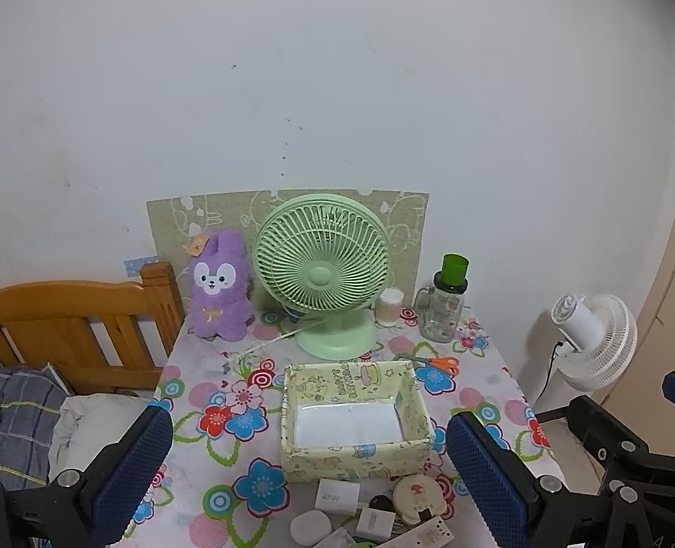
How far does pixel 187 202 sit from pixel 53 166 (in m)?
0.358

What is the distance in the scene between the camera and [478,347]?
67.1 centimetres

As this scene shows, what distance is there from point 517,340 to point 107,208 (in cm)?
118.4

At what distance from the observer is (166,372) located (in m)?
0.568

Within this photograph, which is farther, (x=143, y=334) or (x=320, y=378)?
(x=143, y=334)

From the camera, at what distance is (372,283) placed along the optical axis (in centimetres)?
51.3

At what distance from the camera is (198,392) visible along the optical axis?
53.2cm

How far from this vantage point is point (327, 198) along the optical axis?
45.2cm

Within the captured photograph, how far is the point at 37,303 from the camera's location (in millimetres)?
621

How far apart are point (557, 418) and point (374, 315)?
4.285 feet

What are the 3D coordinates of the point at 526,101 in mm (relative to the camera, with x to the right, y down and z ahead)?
(428, -399, 579)

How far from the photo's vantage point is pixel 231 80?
51.6cm

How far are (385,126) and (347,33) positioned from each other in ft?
0.663

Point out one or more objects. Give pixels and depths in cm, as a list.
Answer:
- flowered counter (480, 401): 54.0 cm
- green desk fan (322, 275): 48.6 cm
- purple plush rabbit (218, 288): 62.1 cm

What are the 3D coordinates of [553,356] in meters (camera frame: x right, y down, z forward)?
(0.616, 0.207, 0.765)

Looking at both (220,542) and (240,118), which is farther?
(240,118)

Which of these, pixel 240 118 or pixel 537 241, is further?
pixel 537 241

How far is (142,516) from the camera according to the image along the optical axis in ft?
1.014
